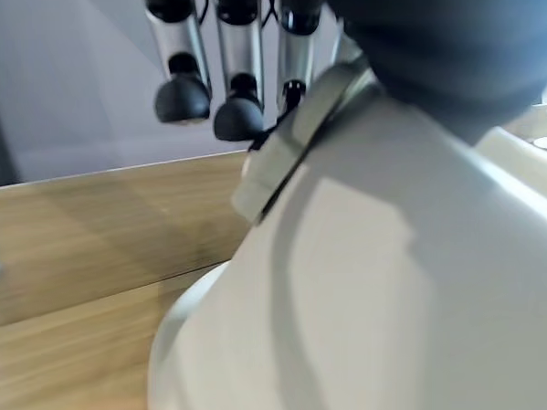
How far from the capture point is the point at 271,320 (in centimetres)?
9.3

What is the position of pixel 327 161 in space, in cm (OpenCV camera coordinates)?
(1.5, -1.2, 7.9)

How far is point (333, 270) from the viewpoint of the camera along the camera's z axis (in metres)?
0.08

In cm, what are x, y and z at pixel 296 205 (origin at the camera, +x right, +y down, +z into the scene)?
(0.7, 0.0, 8.3)

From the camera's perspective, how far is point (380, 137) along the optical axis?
0.07 meters

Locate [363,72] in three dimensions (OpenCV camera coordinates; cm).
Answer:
(2.2, -3.3, 7.1)

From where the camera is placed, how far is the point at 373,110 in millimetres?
73

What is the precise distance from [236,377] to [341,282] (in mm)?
55

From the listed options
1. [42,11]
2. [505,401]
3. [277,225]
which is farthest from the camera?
[42,11]

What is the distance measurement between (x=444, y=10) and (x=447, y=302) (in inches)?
2.23

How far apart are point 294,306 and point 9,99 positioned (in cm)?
23.4

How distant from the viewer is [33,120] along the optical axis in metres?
0.20

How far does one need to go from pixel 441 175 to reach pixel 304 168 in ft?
0.11

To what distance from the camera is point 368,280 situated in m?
0.07

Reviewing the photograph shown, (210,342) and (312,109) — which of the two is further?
(210,342)

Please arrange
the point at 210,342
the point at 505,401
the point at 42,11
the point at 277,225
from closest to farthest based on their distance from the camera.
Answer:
the point at 505,401 < the point at 277,225 < the point at 210,342 < the point at 42,11

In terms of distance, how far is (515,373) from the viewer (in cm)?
6.0

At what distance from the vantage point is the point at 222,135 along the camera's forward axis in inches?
4.28

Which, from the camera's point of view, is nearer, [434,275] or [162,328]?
[434,275]

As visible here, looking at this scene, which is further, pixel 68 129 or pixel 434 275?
pixel 68 129

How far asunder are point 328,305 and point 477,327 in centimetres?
3.6

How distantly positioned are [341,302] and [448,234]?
3.3 centimetres

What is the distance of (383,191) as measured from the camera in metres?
0.07
